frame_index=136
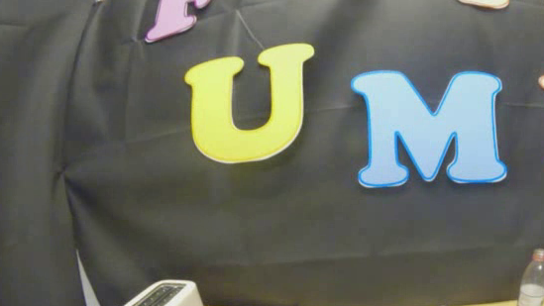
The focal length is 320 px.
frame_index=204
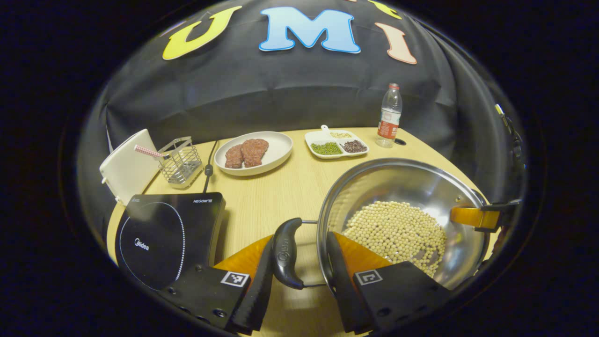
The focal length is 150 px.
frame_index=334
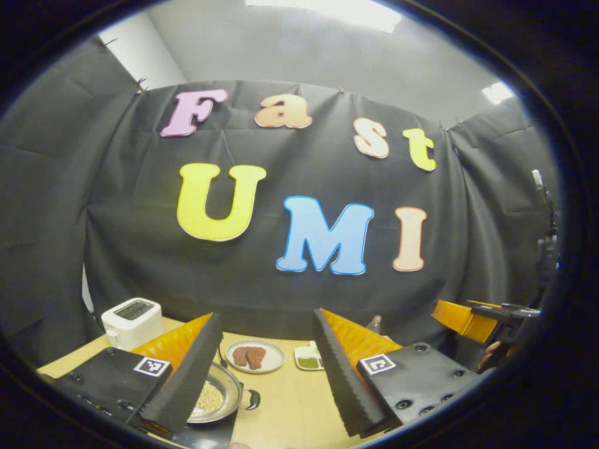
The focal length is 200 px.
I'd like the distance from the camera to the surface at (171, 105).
Approx. 69.5 centimetres

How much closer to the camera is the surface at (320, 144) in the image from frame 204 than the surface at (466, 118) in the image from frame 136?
24.2 centimetres

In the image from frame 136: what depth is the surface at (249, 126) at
Approx. 79.5 centimetres

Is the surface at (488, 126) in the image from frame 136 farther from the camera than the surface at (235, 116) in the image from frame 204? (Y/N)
Y

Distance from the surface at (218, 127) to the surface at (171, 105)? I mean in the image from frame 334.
Approx. 36.7 centimetres

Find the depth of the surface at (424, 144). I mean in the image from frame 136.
Approx. 65.9 centimetres

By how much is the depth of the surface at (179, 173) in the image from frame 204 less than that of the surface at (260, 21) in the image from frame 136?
57.2 centimetres

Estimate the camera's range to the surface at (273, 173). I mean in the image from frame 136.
Approx. 74.2 centimetres

